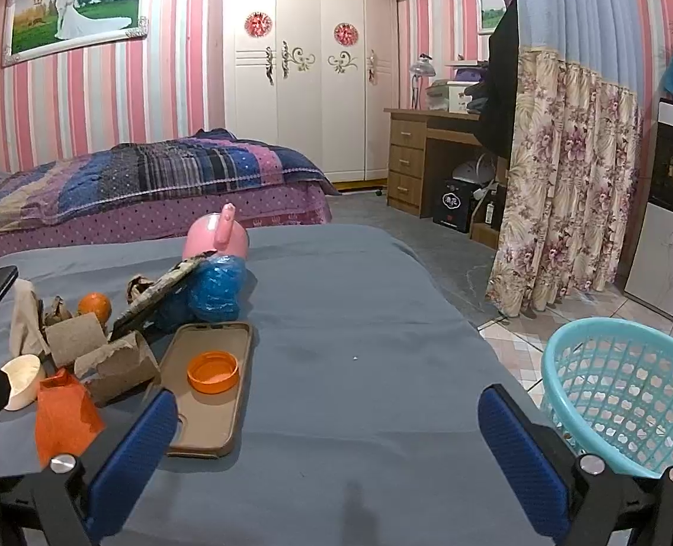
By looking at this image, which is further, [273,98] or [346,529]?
[273,98]

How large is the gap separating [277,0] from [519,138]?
230.1cm

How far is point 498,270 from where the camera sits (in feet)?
3.922

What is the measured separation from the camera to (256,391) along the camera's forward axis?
26.3cm

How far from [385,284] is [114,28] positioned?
10.641ft

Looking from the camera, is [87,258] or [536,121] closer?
[87,258]

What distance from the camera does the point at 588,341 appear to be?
34.0 centimetres

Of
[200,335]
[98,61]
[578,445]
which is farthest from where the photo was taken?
[98,61]

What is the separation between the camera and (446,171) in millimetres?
2370

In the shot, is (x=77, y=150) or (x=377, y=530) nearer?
(x=377, y=530)

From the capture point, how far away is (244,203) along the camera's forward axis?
4.247 ft

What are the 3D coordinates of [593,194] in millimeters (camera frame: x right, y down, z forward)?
(1018, -316, 1162)

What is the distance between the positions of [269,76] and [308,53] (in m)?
0.393

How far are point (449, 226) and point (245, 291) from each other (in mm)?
2093

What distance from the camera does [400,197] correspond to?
2598 millimetres

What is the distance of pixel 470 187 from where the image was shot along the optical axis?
2136 millimetres

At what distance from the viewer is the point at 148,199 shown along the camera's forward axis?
1.113 meters

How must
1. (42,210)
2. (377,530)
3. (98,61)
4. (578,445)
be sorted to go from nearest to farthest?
(377,530) < (578,445) < (42,210) < (98,61)

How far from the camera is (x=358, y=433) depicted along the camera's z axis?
228 mm

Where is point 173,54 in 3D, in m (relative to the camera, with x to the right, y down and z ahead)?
(-1.362, -1.875, 2.473)

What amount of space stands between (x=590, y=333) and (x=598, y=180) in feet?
3.915

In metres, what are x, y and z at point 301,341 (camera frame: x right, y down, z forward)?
(-0.031, 0.061, 0.323)

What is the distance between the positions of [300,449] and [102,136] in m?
3.205
